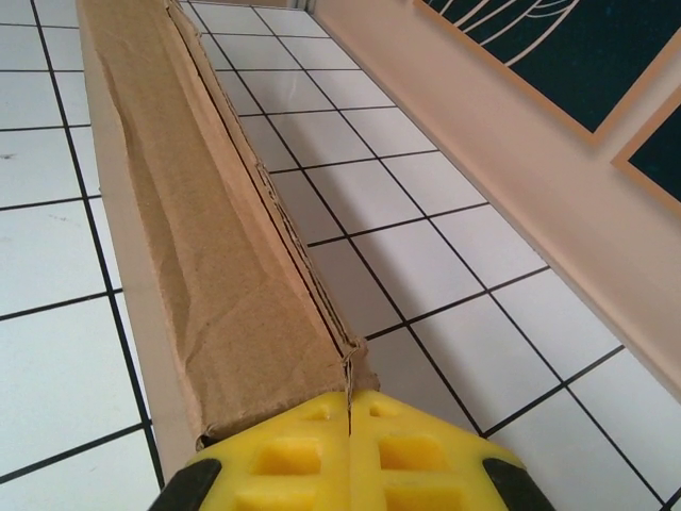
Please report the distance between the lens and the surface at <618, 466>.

12.1 inches

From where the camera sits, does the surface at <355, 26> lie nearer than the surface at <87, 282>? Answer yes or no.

No

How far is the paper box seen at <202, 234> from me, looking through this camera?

5.7 inches

